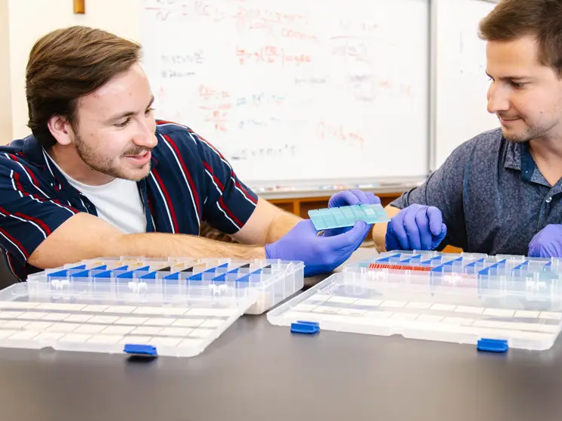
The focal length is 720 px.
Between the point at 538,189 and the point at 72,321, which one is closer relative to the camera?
the point at 72,321

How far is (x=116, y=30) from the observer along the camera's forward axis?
8.72 ft

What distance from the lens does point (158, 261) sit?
1.10 m

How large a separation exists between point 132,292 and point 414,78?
3166mm

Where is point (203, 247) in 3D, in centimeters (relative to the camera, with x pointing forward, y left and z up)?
(139, 15, -7)

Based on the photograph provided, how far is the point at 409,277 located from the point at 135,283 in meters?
0.37

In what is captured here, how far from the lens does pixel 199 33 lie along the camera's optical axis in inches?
118

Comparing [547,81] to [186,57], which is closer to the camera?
[547,81]

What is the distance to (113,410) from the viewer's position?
24.7 inches

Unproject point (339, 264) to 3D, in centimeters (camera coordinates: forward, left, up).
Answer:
(128, -11, -10)

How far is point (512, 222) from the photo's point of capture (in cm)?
153

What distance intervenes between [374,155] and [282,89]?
688mm

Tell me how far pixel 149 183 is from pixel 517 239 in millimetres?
835

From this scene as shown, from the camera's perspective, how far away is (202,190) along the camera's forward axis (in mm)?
1764

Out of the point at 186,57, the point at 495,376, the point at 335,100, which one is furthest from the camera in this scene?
the point at 335,100

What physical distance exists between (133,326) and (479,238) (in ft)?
3.26

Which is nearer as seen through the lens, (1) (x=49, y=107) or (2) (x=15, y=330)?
(2) (x=15, y=330)

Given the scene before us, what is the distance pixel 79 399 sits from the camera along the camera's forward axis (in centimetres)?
66

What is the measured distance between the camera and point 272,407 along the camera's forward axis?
0.62 meters

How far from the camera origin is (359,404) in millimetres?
617

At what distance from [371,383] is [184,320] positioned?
0.28m

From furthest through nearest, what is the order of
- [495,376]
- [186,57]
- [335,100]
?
[335,100] > [186,57] > [495,376]

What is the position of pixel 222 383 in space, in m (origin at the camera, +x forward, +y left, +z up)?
(0.69, 0.05, -0.16)
